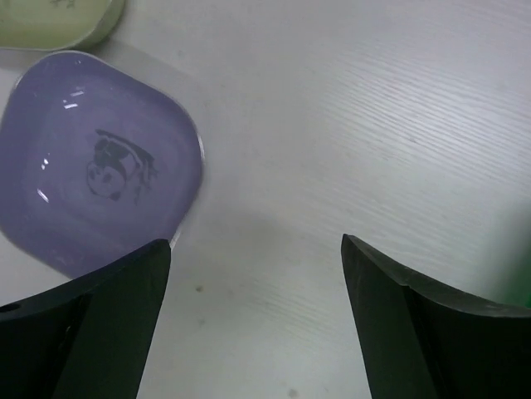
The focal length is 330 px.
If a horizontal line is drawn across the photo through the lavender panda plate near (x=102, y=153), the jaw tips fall below it.
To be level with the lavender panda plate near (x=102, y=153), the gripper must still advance 0.11 m.
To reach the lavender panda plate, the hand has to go left.
